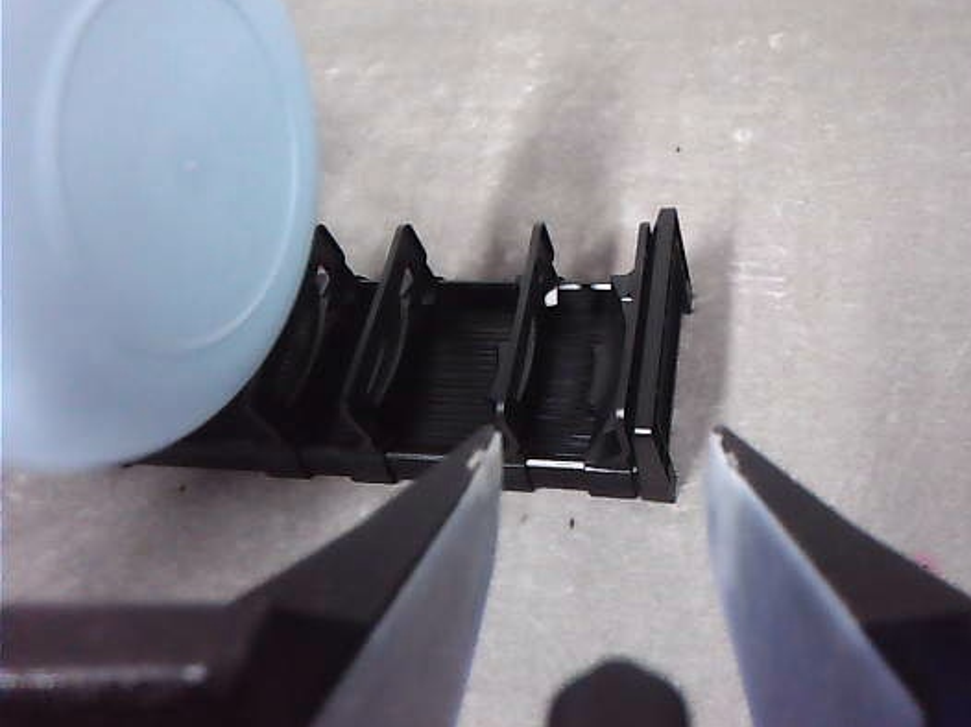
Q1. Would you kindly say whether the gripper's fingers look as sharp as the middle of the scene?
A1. No, the gripper's fingers look blurrier than the middle of the scene, especially near the bottom edge.

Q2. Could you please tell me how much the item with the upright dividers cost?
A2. I'm afraid the photo can't tell me how much it cost.

Q3. How far should you strafe to line up with the blue plate at (141, 161)?
A3. 5.5 in left

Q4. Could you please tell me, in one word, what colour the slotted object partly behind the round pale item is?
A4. Black

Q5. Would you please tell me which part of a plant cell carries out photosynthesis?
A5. The chloroplast

Q6. Estimate how much forward motion is left before the fingertips draw level with the blue plate at (141, 161).
A6. 5.3 in

